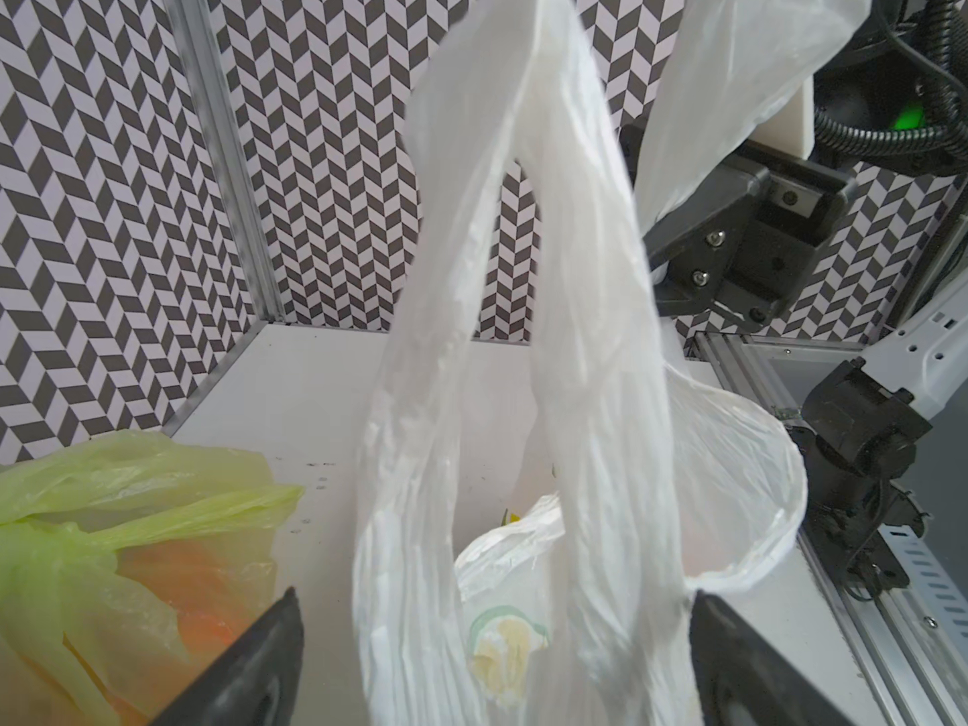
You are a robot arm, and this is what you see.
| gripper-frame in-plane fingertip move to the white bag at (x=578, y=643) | 0.021 m right; 0.002 m down. |
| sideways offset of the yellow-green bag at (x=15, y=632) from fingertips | 0.226 m left. |
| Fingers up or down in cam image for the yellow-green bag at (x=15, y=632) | Down. |
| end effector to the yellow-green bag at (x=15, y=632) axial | 0.077 m. |
